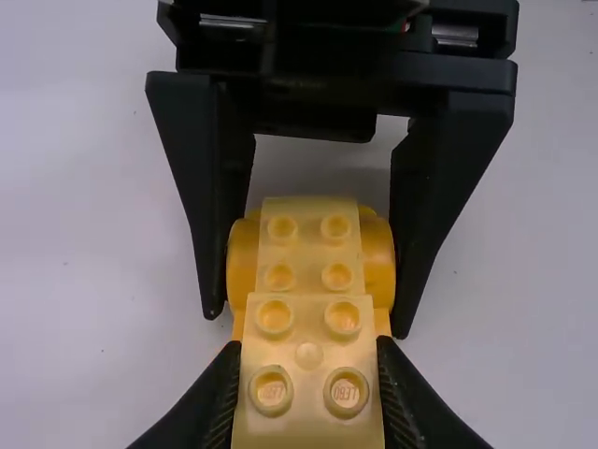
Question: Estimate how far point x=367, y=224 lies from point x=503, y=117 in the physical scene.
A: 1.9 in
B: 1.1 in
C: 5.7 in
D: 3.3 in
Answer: A: 1.9 in

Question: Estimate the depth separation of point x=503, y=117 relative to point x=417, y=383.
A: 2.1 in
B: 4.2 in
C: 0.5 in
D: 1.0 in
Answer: D: 1.0 in

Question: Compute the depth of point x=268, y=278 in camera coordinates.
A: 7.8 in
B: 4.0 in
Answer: B: 4.0 in

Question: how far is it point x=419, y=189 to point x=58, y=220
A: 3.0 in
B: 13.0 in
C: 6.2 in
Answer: C: 6.2 in

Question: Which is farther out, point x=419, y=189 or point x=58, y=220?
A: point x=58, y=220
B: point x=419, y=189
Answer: A: point x=58, y=220

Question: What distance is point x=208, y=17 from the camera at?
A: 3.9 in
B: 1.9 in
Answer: A: 3.9 in

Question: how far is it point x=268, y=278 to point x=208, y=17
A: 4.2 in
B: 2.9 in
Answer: B: 2.9 in

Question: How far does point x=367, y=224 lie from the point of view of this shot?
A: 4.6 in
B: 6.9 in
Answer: A: 4.6 in

